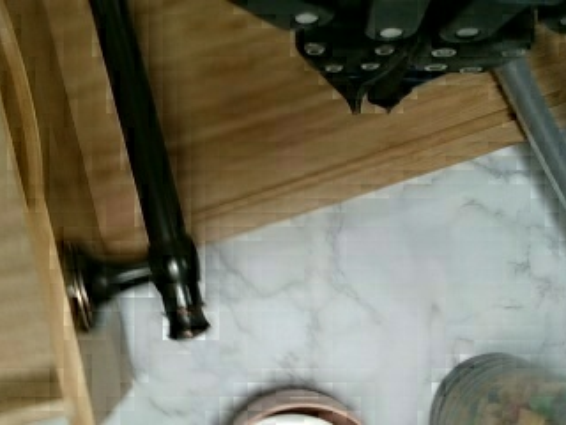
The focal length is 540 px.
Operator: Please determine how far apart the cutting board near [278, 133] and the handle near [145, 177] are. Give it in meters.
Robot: 0.104
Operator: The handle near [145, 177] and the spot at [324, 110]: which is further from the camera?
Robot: spot at [324, 110]
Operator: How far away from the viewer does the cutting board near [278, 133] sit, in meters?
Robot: 0.368
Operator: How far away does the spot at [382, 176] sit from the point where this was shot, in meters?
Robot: 0.372
